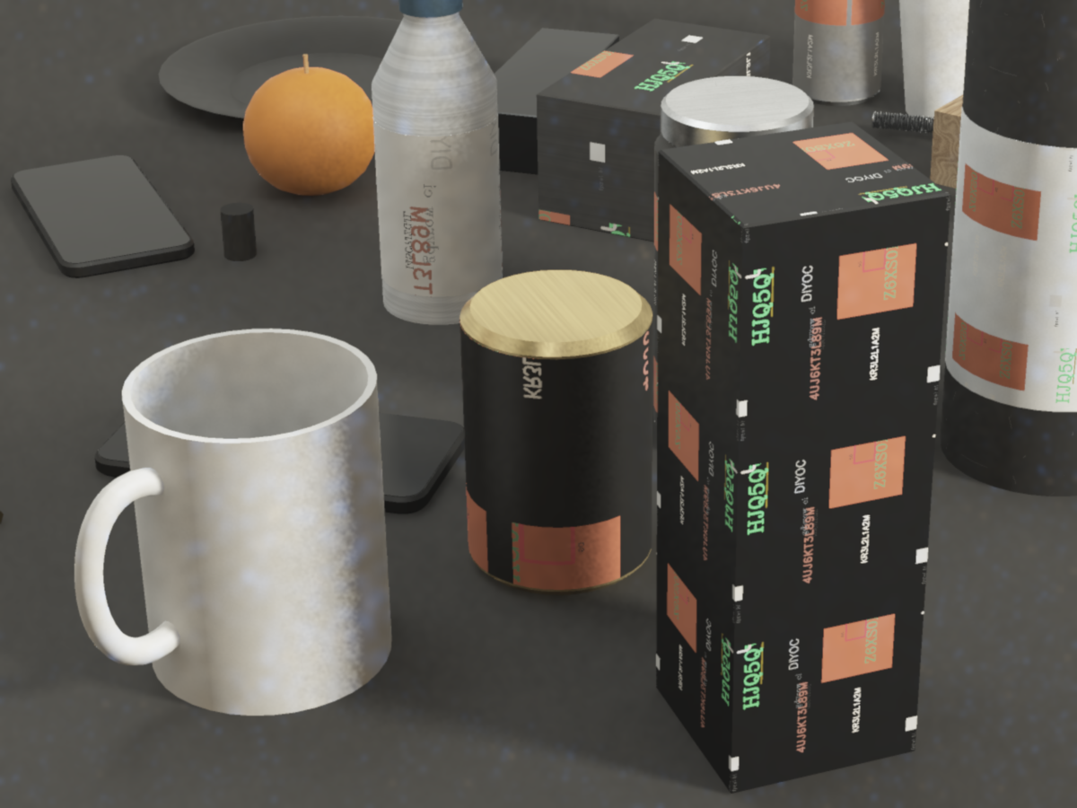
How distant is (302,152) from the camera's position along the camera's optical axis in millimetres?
1258

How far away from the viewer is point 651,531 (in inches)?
37.05

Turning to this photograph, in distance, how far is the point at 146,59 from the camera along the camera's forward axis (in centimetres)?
150.9

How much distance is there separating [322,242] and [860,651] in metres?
0.52

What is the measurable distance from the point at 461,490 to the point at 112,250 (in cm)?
30.8

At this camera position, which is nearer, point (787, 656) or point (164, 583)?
point (787, 656)

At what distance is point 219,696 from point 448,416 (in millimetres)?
242

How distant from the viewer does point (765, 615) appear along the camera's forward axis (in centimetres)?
77.8

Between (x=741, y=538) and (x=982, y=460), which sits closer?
(x=741, y=538)

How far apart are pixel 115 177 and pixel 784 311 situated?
0.66 m

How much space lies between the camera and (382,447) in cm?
101.8

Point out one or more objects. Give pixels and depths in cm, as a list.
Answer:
- box (623, 121): 120.9 cm
- can (557, 430): 88.6 cm

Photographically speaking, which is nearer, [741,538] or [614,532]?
[741,538]

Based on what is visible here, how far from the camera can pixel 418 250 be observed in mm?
1130

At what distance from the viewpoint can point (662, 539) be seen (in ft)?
2.72

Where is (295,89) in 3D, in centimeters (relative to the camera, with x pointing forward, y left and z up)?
(126.3, 13.0, 16.9)

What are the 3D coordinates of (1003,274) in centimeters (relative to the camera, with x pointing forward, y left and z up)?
(95.1, -18.8, 5.2)

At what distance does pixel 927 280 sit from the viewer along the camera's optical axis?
2.432 ft
